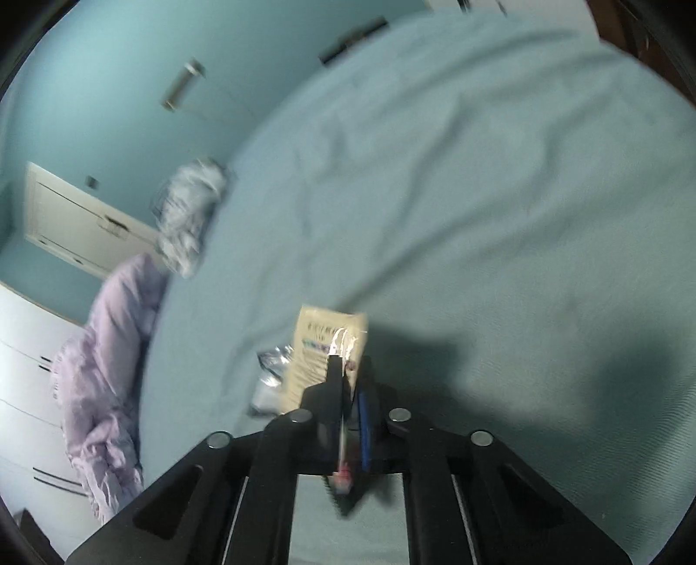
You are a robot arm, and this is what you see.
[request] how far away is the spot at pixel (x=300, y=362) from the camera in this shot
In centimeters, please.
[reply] 14.7 cm
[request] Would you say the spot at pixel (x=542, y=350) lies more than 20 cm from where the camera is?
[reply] No
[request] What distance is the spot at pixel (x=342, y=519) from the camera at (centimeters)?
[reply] 13.4 cm
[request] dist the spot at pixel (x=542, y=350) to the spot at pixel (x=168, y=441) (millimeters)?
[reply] 541 mm
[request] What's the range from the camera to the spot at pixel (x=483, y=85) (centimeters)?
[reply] 17.9 cm
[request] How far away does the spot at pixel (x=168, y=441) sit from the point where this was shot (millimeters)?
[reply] 350 mm
